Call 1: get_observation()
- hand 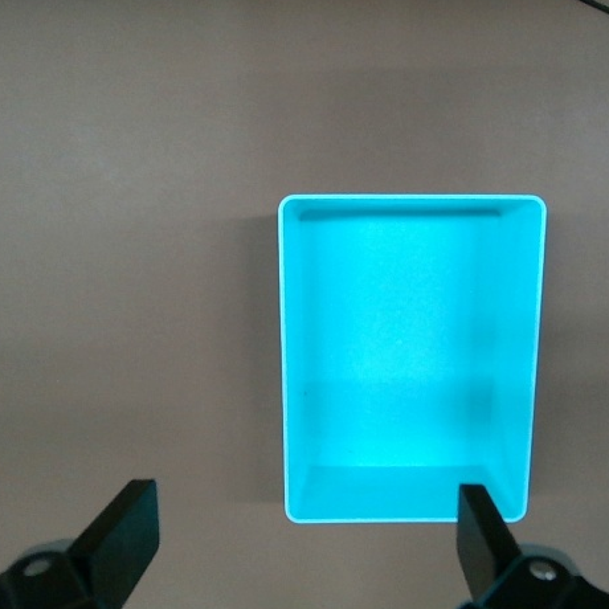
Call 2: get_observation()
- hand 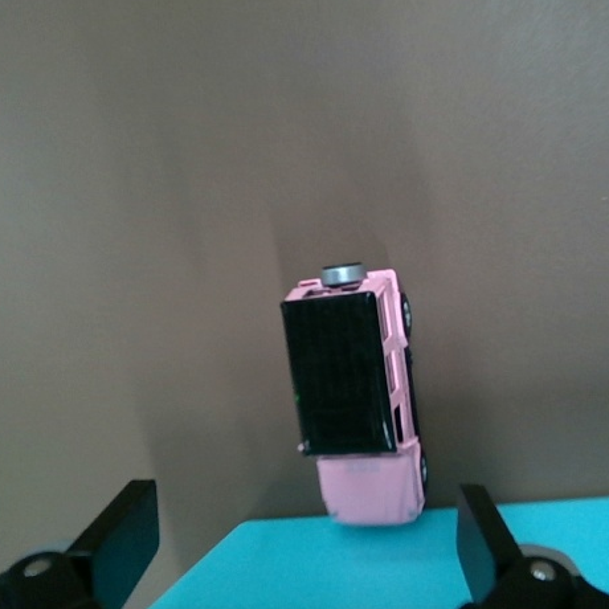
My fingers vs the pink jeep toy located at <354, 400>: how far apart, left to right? right by 1.5 centimetres
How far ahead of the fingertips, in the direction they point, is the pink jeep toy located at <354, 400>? 5.5 centimetres
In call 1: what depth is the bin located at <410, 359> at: 57.9 centimetres
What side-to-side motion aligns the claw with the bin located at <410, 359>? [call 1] right by 8.6 centimetres
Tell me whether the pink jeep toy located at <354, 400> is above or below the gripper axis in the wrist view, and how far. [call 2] up by 1.4 centimetres
